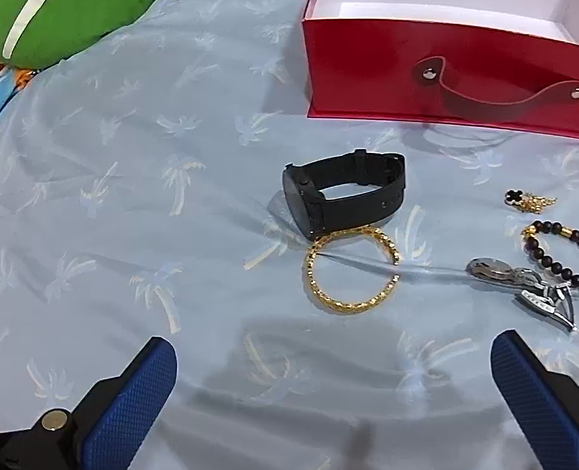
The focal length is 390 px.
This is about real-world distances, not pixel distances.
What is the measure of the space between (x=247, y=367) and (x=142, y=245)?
125 millimetres

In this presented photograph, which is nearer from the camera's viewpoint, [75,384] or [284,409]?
[284,409]

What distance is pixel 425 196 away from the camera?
10.16 inches

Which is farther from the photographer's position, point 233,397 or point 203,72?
point 203,72

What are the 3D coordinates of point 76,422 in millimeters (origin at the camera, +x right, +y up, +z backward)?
(-49, -42, -70)

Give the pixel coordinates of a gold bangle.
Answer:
(353, 271)

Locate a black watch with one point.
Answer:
[346,198]

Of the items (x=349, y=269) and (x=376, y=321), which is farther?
(x=349, y=269)

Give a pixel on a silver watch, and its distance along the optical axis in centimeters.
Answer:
(524, 284), 20.5 centimeters

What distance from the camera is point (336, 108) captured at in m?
0.316

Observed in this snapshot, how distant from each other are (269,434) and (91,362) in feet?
0.430

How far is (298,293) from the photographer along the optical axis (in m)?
0.234

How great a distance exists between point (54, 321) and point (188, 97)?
0.253 m

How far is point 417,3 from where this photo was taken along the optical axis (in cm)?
42.0

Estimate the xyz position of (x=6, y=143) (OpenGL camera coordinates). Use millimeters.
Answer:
(-386, 117, -405)

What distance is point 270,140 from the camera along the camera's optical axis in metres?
0.314

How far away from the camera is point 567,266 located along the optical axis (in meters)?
0.208

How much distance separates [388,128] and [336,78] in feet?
0.196

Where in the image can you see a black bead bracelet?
[571,259]

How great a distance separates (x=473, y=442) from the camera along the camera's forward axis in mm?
166

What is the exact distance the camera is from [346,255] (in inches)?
9.52
